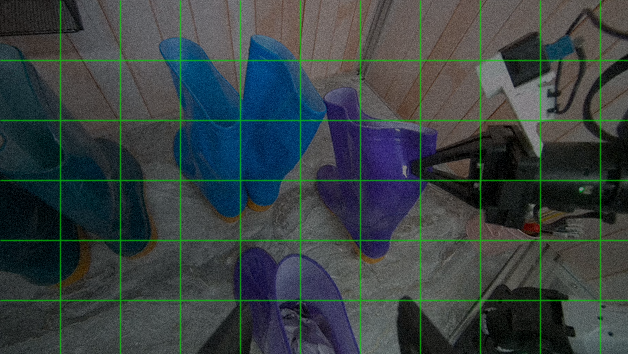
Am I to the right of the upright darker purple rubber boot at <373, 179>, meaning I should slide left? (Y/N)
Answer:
N
